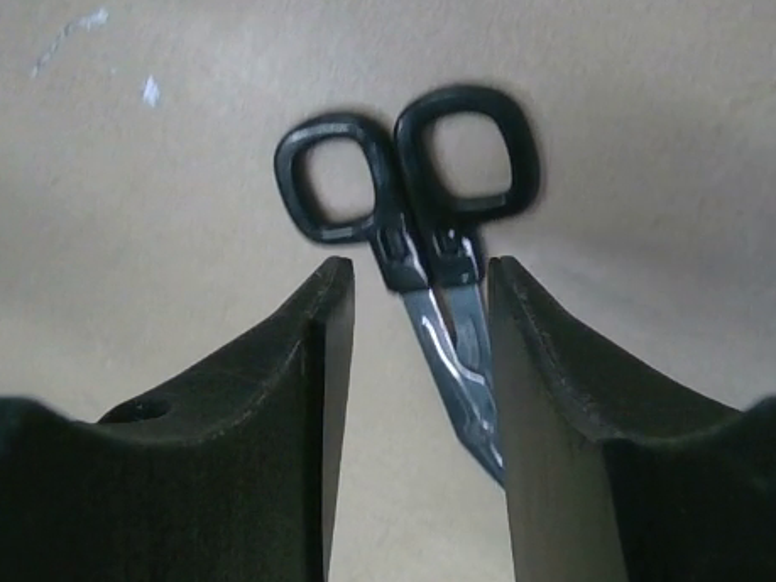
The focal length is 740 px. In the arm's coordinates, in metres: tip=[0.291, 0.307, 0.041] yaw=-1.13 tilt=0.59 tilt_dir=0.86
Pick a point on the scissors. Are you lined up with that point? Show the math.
Scissors: at (421, 224)
Where the gripper would land: (450, 221)
Error right in the image ~ -0.007 m
Error up in the image ~ -0.001 m
Image right, in the arm's axes = (cos(yaw), sin(yaw)) = (cos(-1.13), sin(-1.13)) = (0.427, -0.904)
Image up, in the arm's axes = (-sin(yaw), cos(yaw)) = (0.904, 0.427)
Move = error right * image right + error up * image up = -0.007 * (0.427, -0.904) + (-0.001) * (0.904, 0.427) = (-0.004, 0.006) m
Goal = tip + move = (0.291, 0.307) + (-0.004, 0.006) = (0.287, 0.313) m
Length of the move = sqrt((-0.004)**2 + 0.006**2) = 0.007 m
Lined up (within 0.02 m)? 0.007 < 0.02, so yes
